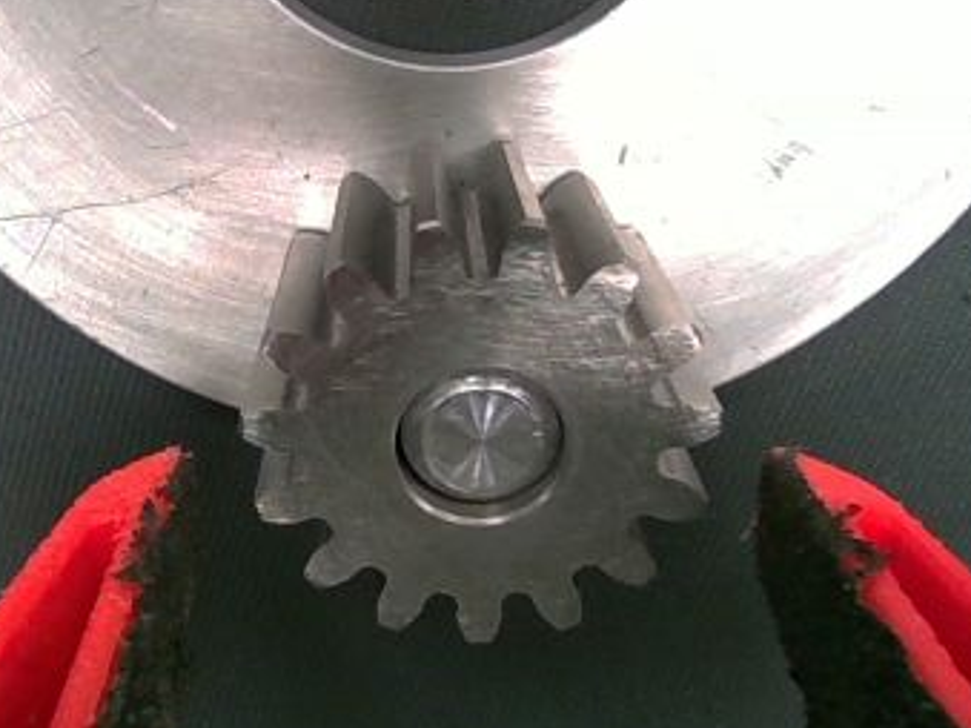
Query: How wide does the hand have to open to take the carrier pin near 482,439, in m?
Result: 0.014 m
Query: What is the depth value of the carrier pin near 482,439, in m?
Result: 0.095 m
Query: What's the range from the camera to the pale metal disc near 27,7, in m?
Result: 0.114 m
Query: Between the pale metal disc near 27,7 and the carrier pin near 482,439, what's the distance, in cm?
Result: 6.4 cm
